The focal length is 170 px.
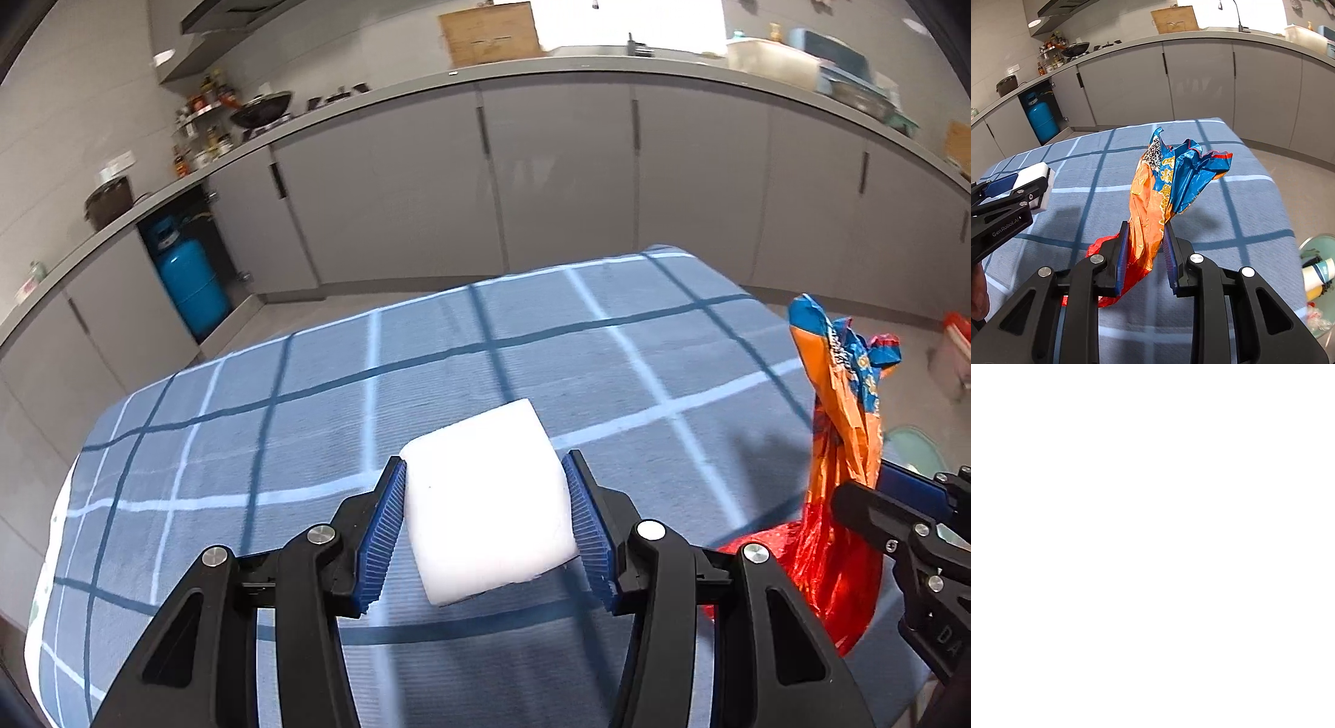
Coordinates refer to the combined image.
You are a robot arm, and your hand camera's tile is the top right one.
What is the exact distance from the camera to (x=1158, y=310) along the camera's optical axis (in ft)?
0.454

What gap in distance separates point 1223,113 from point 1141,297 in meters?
1.117

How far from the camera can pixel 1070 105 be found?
1526 mm

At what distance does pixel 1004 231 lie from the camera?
0.283 feet

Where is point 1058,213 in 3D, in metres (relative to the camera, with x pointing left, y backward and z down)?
(0.155, -0.253, 0.053)

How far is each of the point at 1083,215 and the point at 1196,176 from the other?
193mm

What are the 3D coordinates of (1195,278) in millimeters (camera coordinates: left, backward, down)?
(-19, -66, 42)

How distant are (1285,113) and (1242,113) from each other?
0.971 ft

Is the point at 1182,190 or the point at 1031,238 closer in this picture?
the point at 1182,190

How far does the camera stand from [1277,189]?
224 mm

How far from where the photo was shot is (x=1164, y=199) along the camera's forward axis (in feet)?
0.364

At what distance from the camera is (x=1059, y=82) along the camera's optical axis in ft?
4.432

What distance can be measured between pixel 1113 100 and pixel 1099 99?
154 millimetres

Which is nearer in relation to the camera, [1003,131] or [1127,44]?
[1127,44]

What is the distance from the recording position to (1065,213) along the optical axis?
252 millimetres

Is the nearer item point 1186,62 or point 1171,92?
point 1186,62

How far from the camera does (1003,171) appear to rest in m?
0.425
